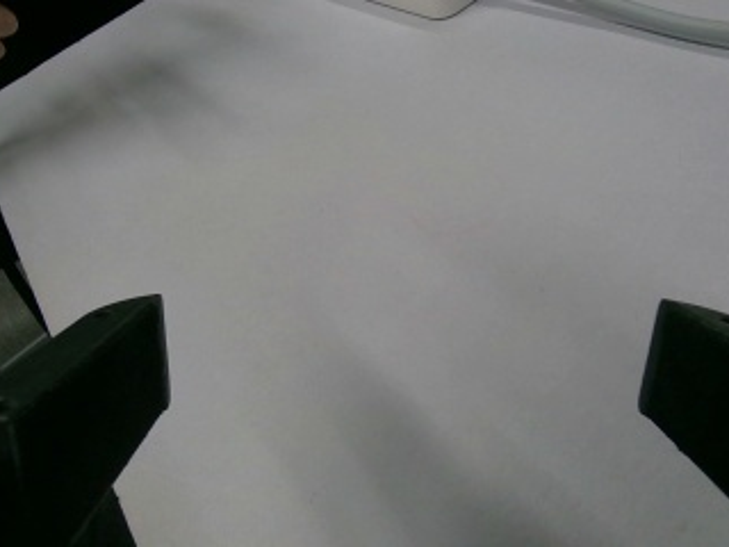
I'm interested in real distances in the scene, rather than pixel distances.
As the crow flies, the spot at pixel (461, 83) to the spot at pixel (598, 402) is 17.0 cm.
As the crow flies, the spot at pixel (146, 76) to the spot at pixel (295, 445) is 33.3 cm.
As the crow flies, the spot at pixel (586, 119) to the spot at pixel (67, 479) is 21.5 cm.
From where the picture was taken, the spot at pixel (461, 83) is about 24.8 cm away.
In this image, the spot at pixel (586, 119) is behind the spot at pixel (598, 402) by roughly 6.5 cm.
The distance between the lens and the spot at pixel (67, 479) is 6.3 cm.
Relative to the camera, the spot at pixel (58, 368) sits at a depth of 6.5 cm.
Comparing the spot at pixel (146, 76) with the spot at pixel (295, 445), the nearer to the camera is the spot at pixel (295, 445).
